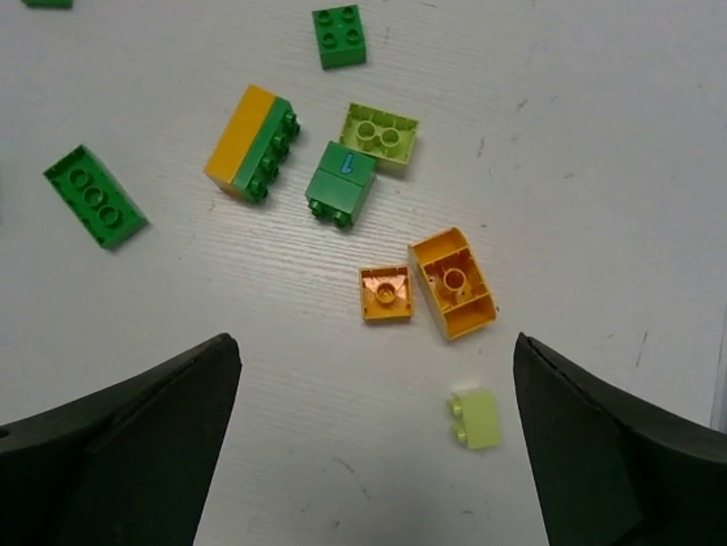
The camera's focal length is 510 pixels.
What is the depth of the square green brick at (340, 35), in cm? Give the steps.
Physical size ~ 3.0 cm
Opposite edges: (317, 40), (363, 32)
Size in the image = sqrt((363 - 317)**2 + (40 - 32)**2) = 47 px
Distance = focal length * physical size / size in the image = 510 * 3.0 / 47 = 32.6 cm
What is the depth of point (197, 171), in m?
0.34
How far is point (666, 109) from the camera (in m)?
0.36
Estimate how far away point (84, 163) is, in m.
0.33
